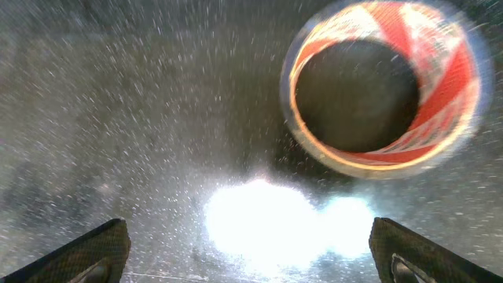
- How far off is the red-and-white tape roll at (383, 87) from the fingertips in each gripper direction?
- 0.087 m right, 0.026 m up and 0.098 m forward
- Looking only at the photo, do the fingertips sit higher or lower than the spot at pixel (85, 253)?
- higher
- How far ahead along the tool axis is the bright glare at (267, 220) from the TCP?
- 0.069 m
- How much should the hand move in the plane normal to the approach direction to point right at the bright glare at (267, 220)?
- 0.011 m right and 0.067 m down
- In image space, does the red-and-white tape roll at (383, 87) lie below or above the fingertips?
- above
